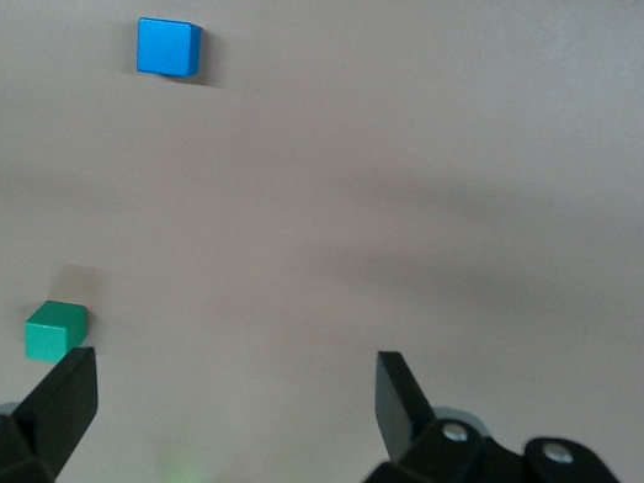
If this photo were cropped to just its right half, would most of the robot bases survive the crop? no
Reading the photo left to right like a line of English text, do you come to the robot bases after or before the photo's centre? before
Of the statements the blue block at [168, 48] is nearer or the robot bases is nearer, regarding closeness to the lens, which one is an error? the blue block is nearer
Which of the blue block at [168, 48] or the robot bases could a straight wire from the camera reach using the shorter length? the robot bases
